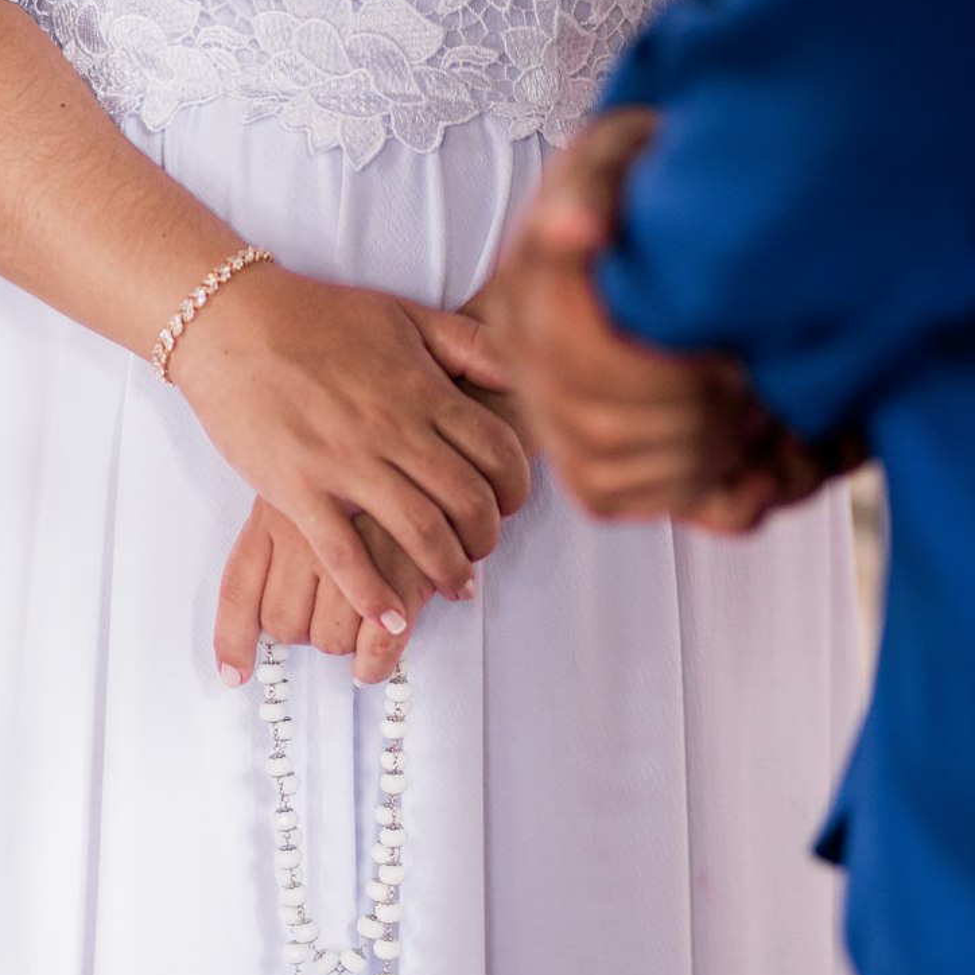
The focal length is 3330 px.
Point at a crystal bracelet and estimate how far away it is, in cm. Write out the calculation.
Location: (198, 305)
Opposite edges: (152, 366), (251, 245)
Span in the image = √((251 - 152)² + (366 - 245)²) = 156 px
Real span ≈ 5.8 cm
Depth = focal length · real span / span in the image = 3330 · 5.8 / 156 = 123.8 cm
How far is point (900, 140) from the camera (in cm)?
85.6
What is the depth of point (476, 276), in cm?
129.0
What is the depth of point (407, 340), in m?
1.238
